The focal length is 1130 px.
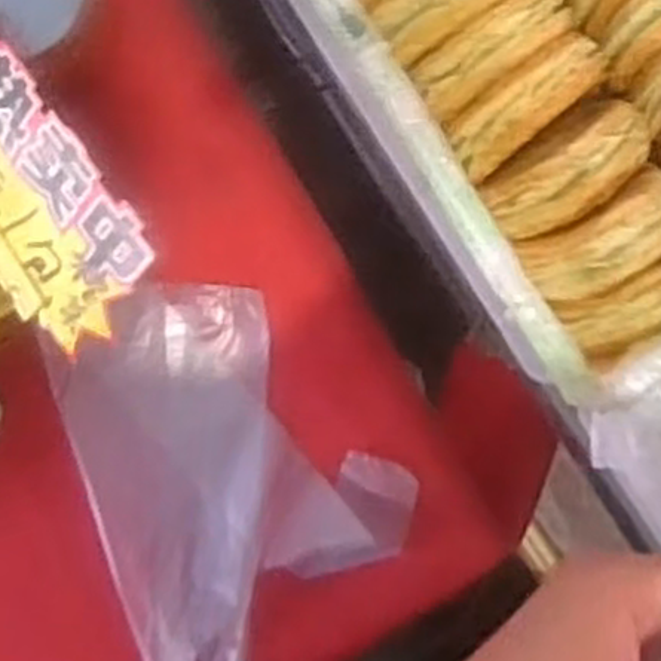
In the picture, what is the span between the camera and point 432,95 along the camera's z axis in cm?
60.5

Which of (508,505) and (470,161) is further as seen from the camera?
(508,505)

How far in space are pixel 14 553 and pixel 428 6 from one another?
18.27 inches

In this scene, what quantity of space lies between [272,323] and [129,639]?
23.0 centimetres

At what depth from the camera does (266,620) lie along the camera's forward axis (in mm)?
792

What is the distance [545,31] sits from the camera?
23.14 inches

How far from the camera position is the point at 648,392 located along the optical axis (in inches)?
22.70

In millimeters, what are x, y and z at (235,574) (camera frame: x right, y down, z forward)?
(-65, 161, 787)

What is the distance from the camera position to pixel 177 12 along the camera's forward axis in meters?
0.790

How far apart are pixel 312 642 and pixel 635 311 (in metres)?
0.341

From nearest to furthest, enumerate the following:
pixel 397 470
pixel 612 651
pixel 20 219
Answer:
pixel 612 651 → pixel 20 219 → pixel 397 470

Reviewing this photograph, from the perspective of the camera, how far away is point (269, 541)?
787mm

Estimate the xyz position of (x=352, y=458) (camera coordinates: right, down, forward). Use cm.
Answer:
(1.4, 8.4, 78.4)

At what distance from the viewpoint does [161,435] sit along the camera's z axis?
786 millimetres

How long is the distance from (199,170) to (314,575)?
0.928 ft

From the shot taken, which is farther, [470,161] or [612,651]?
[470,161]

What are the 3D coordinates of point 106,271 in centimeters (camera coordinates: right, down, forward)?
(-10.7, -2.8, 53.7)

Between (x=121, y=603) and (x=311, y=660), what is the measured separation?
0.133 metres

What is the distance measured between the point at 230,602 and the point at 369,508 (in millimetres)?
111

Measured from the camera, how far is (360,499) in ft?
2.577

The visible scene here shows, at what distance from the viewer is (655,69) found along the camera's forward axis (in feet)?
1.986

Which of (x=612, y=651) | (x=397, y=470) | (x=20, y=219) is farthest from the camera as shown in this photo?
(x=397, y=470)

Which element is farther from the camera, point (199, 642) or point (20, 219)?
point (199, 642)
